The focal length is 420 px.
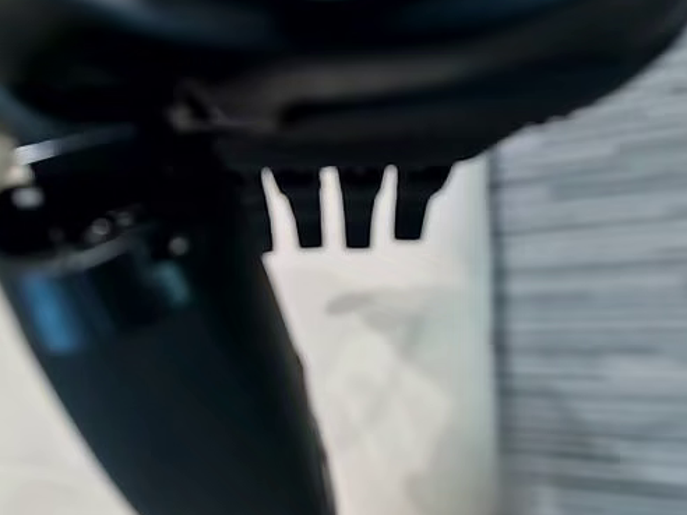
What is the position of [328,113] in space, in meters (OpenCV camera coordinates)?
(-0.002, -0.021, 0.060)

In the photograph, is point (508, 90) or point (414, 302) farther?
point (414, 302)

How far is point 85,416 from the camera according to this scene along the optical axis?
0.254ft

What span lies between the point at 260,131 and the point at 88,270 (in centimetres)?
3.5

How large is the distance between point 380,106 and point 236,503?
0.287 feet

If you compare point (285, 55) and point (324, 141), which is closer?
point (285, 55)

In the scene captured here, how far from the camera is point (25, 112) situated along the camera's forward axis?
6.2 cm

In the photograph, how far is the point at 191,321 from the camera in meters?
0.07

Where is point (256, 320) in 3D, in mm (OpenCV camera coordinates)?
(-17, 12, 84)

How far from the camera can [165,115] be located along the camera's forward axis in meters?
0.06

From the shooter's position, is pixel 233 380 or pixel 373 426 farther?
pixel 373 426

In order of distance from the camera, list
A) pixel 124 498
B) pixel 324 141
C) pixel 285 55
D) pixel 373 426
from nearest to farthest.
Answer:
pixel 285 55, pixel 324 141, pixel 124 498, pixel 373 426

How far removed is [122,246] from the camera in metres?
0.07

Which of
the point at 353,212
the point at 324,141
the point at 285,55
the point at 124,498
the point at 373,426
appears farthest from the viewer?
the point at 373,426

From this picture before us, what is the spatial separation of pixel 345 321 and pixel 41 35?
0.24m

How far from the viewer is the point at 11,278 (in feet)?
0.23

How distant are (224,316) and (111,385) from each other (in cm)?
2.2

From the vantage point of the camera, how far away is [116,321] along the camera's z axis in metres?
0.07

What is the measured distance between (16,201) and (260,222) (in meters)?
0.05

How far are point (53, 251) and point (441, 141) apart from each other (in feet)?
0.22

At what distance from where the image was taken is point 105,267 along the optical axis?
0.07 metres

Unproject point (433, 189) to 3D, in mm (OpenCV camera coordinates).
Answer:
(26, -20, 121)

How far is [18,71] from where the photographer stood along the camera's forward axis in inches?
2.03
